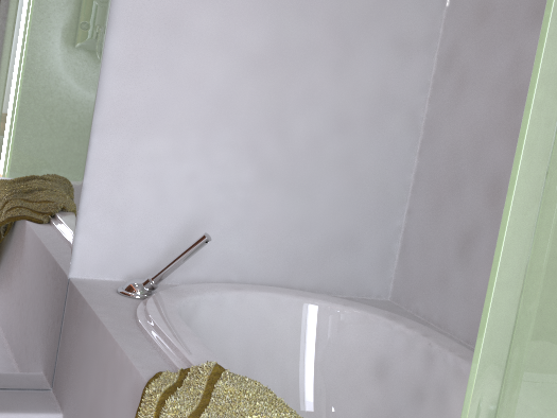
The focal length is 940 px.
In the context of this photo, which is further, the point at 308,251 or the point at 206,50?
the point at 308,251

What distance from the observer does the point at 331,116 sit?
2.87 metres

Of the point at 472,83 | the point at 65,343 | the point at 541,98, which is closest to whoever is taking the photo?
the point at 541,98

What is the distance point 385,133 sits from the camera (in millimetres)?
2953

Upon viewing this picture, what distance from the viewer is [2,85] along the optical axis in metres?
2.46

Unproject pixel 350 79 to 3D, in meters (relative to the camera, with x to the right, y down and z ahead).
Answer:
(0.22, -0.40, 2.87)

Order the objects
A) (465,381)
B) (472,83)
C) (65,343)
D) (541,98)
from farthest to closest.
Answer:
(472,83)
(65,343)
(465,381)
(541,98)

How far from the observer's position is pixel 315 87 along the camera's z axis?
9.28ft

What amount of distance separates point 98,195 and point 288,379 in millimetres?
754

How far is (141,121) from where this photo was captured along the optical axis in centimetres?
264

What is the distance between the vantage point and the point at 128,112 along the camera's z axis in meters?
2.62

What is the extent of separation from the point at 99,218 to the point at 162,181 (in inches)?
8.1

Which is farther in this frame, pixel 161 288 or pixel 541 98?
pixel 161 288

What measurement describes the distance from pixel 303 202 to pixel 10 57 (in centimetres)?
96

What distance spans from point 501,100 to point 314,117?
56 cm

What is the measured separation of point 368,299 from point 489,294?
6.75 ft

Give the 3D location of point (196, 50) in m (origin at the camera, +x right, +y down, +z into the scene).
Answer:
(-0.23, -0.45, 2.66)

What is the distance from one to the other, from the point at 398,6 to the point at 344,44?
0.22 meters

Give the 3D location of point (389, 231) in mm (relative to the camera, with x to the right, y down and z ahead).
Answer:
(361, 74, 3031)

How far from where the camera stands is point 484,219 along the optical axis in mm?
2665

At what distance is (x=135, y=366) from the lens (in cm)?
200

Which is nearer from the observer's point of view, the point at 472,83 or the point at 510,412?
the point at 510,412

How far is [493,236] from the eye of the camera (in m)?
2.62
